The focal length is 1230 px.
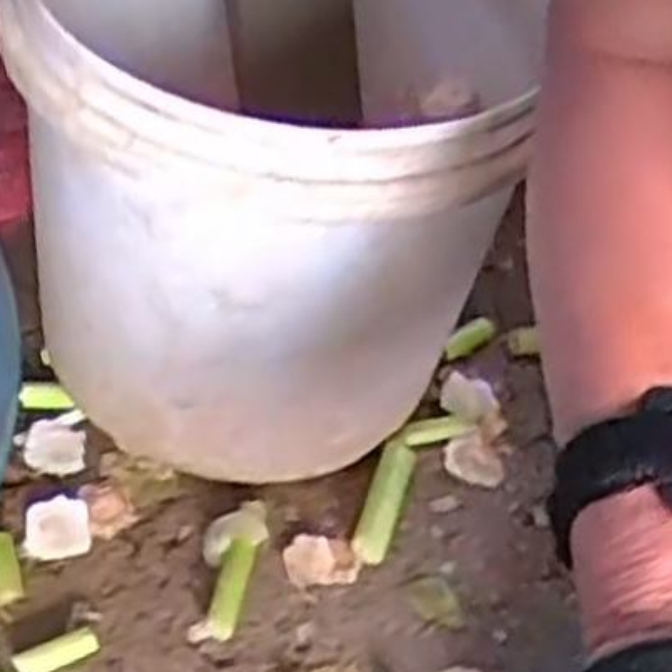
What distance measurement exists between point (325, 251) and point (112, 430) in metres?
0.200

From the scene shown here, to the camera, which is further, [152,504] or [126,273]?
[152,504]

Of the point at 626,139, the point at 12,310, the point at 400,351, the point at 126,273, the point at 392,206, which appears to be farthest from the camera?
the point at 12,310

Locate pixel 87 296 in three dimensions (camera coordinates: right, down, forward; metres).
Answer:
(-0.109, -0.017, 0.533)

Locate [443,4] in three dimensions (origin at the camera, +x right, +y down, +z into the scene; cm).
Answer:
(5.3, -16.4, 60.4)

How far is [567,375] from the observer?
369 mm

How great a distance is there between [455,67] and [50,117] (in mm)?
223

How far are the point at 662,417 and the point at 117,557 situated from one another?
1.078 ft

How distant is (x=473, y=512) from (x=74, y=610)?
203 mm

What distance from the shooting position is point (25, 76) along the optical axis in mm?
469

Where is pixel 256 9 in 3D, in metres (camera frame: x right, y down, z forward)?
(-0.039, -0.161, 0.599)

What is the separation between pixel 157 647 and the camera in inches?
21.98

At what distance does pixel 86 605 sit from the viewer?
0.569 meters

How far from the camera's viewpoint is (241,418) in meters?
0.565

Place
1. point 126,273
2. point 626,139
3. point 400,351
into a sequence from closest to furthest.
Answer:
point 626,139, point 126,273, point 400,351

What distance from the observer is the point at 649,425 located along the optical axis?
33.9cm

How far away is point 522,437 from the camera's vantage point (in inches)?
26.02

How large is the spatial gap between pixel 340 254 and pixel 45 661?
229mm

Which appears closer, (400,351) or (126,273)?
(126,273)

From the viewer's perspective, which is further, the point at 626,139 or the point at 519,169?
the point at 519,169

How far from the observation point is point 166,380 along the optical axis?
0.553 metres

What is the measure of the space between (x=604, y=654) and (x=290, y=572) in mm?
281

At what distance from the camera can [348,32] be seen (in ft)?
2.048
